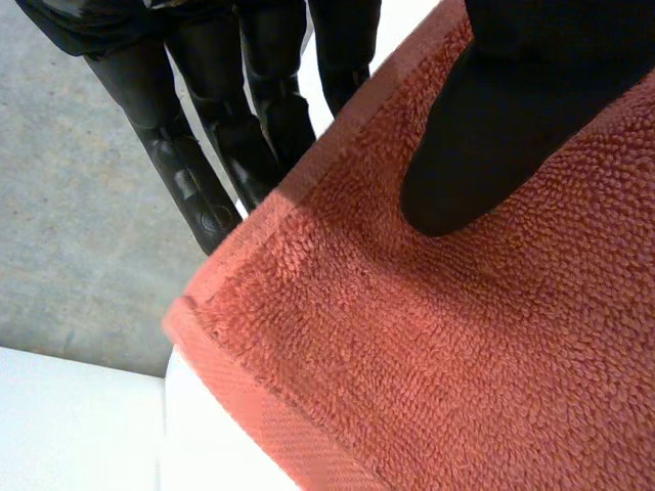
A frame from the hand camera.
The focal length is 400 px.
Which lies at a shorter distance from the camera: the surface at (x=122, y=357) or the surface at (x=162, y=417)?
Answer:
the surface at (x=162, y=417)
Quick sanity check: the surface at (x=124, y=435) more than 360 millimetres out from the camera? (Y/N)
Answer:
Y
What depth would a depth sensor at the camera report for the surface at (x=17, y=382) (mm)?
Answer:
465 millimetres
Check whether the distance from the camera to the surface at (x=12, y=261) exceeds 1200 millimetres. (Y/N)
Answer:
N
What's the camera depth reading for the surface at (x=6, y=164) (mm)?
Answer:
474 millimetres
